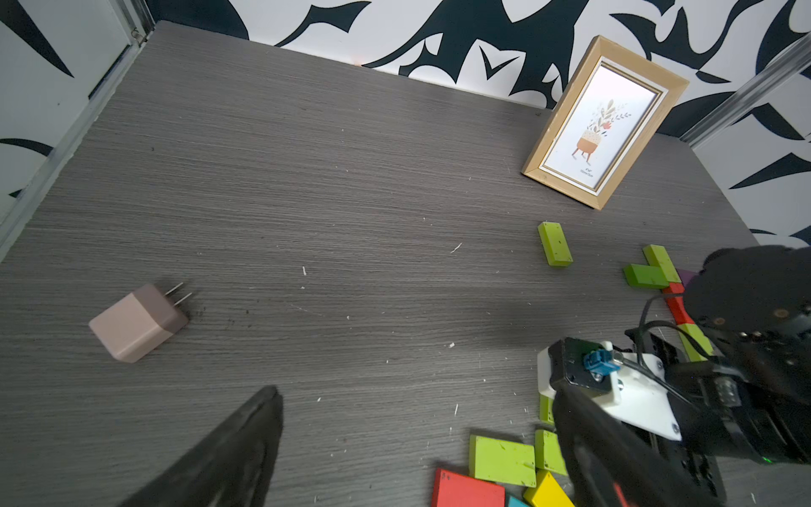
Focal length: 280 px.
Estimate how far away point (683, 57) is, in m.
0.550
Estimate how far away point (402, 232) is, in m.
0.357
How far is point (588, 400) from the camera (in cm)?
8.3
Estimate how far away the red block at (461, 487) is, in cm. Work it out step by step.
True size ≈ 6.1 cm
Endpoints: (434, 487), (503, 487)
Apparent size = 503 − 434 = 69 px
Depth = focal length × true size ÷ apparent size = 280 × 6.1 ÷ 69 = 24.8 cm
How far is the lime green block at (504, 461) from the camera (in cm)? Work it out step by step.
True size ≈ 6.1 cm
Endpoints: (469, 456), (534, 466)
Apparent size = √((534 − 469)² + (466 − 456)²) = 66 px
Depth = focal length × true size ÷ apparent size = 280 × 6.1 ÷ 66 = 25.9 cm
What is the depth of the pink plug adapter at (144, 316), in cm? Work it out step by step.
True size ≈ 4.5 cm
Endpoints: (128, 294), (162, 341)
Apparent size = √((162 − 128)² + (341 − 294)²) = 58 px
Depth = focal length × true size ÷ apparent size = 280 × 4.5 ÷ 58 = 21.7 cm
